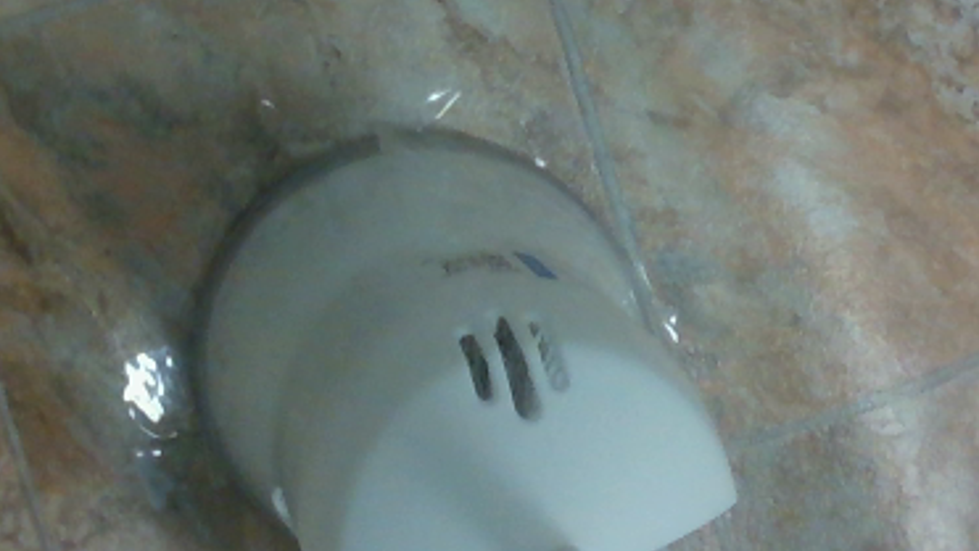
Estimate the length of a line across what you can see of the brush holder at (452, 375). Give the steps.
Physical span ≈ 9.1 cm
Opposite edges: (300, 545), (688, 386)
Span in the image = √((688 − 300)² + (545 − 386)²) = 419 px
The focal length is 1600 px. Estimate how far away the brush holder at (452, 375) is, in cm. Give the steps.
Depth = focal length × physical span ÷ span in the image = 1600 × 9.1 ÷ 419 = 34.7 cm
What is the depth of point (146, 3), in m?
0.481
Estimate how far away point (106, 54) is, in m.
0.481
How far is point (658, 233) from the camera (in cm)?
50.8
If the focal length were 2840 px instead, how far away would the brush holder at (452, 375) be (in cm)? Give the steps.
Depth = focal length × physical span ÷ span in the image = 2840 × 9.1 ÷ 419 = 61.7 cm
